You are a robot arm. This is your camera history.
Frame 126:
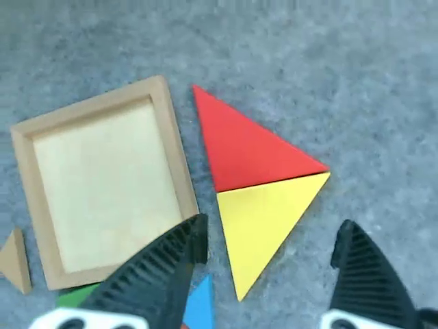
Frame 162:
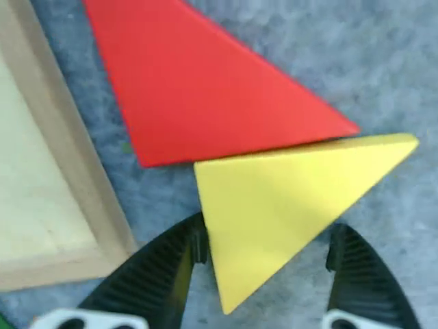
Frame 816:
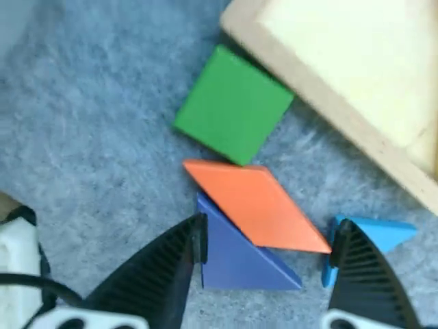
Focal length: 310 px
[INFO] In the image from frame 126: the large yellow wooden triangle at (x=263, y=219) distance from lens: 18.3 cm
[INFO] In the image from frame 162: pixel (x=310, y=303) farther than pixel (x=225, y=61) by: 4.8 cm
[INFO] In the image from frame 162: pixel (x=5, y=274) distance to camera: 11.9 cm
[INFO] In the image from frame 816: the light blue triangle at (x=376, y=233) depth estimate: 13.3 cm
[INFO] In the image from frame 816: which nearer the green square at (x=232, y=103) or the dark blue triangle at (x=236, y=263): the green square
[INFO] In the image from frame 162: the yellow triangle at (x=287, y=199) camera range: 9.8 cm
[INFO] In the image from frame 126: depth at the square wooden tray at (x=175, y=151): 19.5 cm
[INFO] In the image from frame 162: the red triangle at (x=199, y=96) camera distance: 8.8 cm
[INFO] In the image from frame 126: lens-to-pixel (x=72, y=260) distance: 22.0 cm
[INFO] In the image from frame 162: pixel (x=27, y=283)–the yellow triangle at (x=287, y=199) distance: 10.6 cm
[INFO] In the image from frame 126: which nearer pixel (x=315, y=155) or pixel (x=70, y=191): pixel (x=315, y=155)
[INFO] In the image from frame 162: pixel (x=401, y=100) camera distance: 9.5 cm
